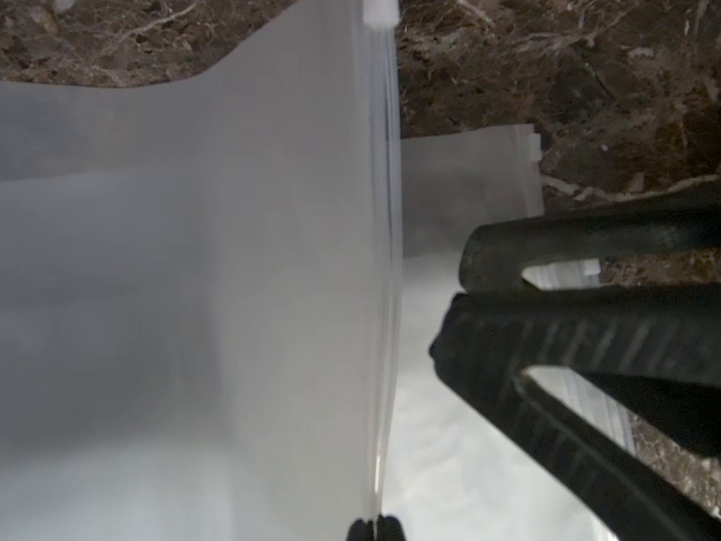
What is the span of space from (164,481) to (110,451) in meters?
0.023

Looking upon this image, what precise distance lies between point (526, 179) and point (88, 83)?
0.636 feet

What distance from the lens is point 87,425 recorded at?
0.157 metres

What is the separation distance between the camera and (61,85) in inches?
7.00

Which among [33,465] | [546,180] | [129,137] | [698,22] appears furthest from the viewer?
[698,22]

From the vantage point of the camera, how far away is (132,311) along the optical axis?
0.547 ft

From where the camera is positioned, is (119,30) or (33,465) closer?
(33,465)

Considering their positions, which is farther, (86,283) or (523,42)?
(523,42)

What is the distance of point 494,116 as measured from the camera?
8.31 inches

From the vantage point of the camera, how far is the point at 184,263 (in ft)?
0.568

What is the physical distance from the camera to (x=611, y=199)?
0.708 feet

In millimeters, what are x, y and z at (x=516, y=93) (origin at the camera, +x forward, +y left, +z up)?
(215, -79, 83)

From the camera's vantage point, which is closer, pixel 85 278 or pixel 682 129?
pixel 85 278

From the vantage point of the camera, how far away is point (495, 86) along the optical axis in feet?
0.701

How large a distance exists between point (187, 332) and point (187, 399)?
25 millimetres

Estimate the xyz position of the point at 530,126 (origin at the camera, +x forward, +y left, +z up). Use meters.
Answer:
(0.204, -0.082, 0.064)

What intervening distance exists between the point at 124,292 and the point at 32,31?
10.8 centimetres

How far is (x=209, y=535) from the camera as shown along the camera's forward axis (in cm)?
15.7

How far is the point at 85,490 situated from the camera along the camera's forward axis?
0.503ft

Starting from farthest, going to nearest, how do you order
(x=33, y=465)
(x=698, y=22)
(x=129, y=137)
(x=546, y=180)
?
(x=698, y=22), (x=546, y=180), (x=129, y=137), (x=33, y=465)

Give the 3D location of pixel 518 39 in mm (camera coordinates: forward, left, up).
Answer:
(220, -81, 110)

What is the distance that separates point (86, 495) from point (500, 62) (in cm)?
25.5

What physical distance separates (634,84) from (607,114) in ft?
0.083
